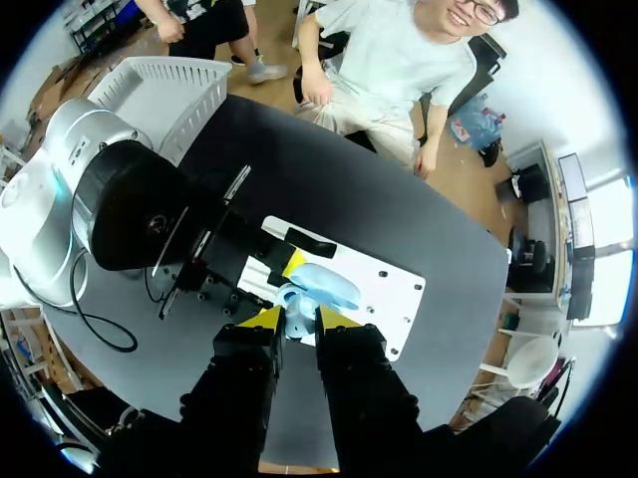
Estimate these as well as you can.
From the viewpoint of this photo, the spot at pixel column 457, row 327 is 13.6 inches away.
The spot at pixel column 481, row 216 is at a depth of 54.1 inches.
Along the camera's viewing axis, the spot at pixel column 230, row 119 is 12.5 inches out.
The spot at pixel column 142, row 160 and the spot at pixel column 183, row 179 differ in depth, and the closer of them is the spot at pixel column 142, row 160.
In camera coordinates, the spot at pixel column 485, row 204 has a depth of 55.5 inches.
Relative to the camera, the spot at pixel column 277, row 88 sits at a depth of 47.8 inches.
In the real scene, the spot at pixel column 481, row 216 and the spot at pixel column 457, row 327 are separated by 63.4 inches, point to point.
